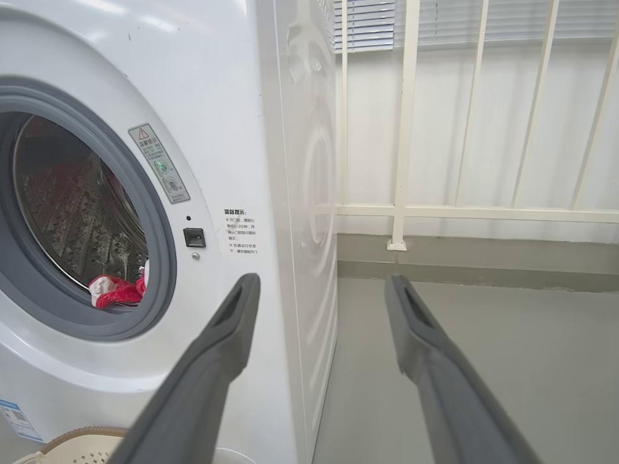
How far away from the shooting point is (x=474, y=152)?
4.079 ft

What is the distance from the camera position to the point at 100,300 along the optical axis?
48.3 centimetres

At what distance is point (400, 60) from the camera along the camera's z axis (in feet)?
3.962

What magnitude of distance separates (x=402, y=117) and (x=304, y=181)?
85.6cm

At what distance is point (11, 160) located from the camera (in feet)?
1.513

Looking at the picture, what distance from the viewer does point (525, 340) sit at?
2.760ft

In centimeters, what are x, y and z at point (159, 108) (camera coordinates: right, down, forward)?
(-13.2, -10.8, 28.7)

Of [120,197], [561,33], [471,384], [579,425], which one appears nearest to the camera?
[471,384]

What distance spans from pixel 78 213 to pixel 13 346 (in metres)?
0.316

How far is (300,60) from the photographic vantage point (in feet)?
1.219

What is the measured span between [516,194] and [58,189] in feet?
4.481

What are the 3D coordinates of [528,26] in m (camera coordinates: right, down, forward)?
(0.718, -0.676, 1.054)

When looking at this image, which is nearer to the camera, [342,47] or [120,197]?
[120,197]

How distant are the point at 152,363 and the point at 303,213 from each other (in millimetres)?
302

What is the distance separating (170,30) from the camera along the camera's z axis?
0.867 ft

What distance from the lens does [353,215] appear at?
56.24 inches

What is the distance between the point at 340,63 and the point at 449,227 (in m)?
0.799

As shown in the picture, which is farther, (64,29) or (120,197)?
(120,197)

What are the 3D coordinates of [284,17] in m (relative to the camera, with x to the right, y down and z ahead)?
(-0.024, -0.201, 0.310)

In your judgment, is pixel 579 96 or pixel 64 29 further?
pixel 579 96

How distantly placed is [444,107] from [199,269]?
1188 millimetres

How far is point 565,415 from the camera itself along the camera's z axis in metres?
0.609

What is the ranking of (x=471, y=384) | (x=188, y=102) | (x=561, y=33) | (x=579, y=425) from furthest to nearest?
(x=561, y=33), (x=579, y=425), (x=188, y=102), (x=471, y=384)
